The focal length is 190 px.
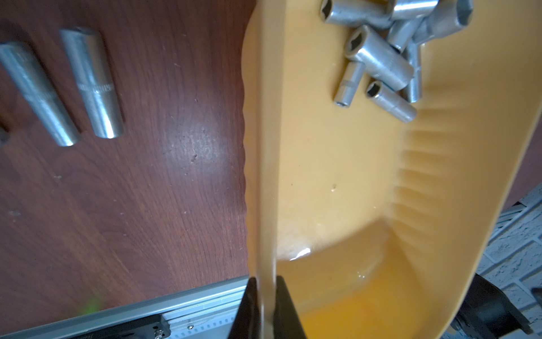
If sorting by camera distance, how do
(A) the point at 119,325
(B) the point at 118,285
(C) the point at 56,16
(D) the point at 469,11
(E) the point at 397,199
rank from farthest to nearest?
(A) the point at 119,325 → (B) the point at 118,285 → (E) the point at 397,199 → (D) the point at 469,11 → (C) the point at 56,16

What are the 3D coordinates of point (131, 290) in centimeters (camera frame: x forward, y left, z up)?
(23.2, 16.7, -13.5)

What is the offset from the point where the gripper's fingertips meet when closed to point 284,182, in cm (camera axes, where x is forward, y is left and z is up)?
(5.1, -1.2, 4.3)

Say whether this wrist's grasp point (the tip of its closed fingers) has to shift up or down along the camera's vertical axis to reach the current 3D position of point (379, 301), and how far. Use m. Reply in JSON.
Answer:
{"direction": "down", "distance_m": 0.065}

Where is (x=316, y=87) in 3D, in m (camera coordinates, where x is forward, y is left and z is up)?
(0.124, -0.032, 0.052)

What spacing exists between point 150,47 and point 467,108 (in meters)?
0.21

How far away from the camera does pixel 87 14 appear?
90 mm

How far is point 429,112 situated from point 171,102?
0.19 meters

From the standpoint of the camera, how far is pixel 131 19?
0.309 feet

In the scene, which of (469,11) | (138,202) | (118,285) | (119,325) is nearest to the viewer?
(469,11)

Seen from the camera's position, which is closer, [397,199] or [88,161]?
[88,161]

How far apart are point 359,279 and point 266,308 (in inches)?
6.48

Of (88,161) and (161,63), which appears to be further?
(88,161)

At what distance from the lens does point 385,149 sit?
0.16 metres

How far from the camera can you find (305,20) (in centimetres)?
10.7

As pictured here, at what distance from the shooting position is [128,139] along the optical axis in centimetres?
12.8

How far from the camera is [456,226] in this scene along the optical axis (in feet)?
0.49

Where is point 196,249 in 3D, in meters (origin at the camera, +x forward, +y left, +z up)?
(0.220, 0.082, -0.084)

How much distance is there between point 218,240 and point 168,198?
0.266 ft

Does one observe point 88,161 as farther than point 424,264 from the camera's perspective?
No

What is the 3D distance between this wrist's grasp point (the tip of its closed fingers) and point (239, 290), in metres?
0.24

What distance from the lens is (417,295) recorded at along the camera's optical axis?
173 millimetres

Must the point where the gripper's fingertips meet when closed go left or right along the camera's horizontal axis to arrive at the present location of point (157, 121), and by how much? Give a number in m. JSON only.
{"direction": "left", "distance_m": 0.074}

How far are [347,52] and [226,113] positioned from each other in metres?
0.09

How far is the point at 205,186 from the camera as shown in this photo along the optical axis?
16.9 cm

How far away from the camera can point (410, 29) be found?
113mm

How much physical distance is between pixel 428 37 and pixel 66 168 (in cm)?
25.0
